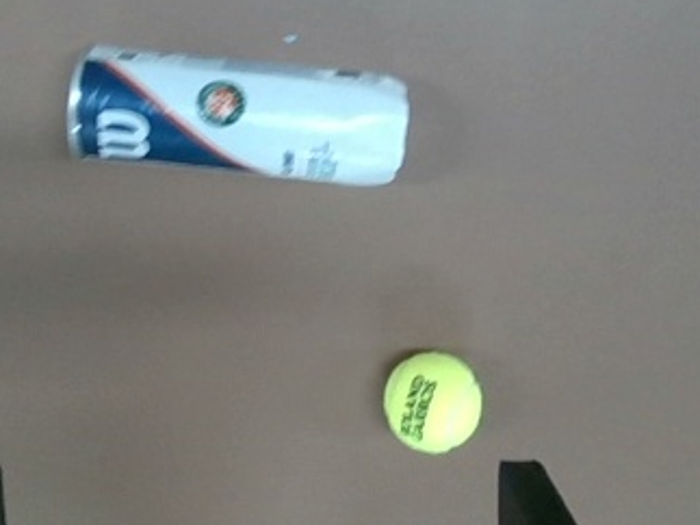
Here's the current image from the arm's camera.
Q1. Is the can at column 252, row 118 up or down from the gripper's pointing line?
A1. Move up.

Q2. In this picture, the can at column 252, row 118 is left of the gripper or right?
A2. Going by the photo, left.

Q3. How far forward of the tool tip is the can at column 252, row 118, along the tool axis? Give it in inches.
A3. 14.5 inches ahead.

